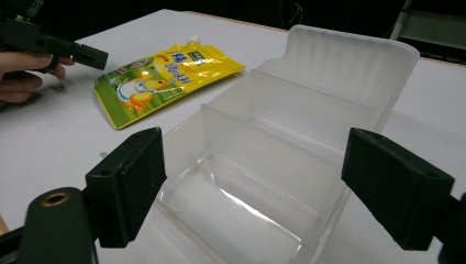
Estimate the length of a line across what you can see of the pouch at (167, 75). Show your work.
Real span ≈ 19.8 cm
Opposite edges: (102, 106), (219, 51)
Span in the image = √((219 − 102)² + (106 − 51)²) = 129 px
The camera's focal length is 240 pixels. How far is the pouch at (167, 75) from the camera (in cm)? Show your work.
Depth = focal length × real span ÷ span in the image = 240 × 19.8 ÷ 129 = 36.8 cm
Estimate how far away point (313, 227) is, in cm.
18.7
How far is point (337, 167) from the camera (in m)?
0.153
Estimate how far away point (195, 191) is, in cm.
21.9
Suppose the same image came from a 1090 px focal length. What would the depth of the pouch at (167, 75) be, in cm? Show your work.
Depth = focal length × real span ÷ span in the image = 1090 × 19.8 ÷ 129 = 167.3 cm
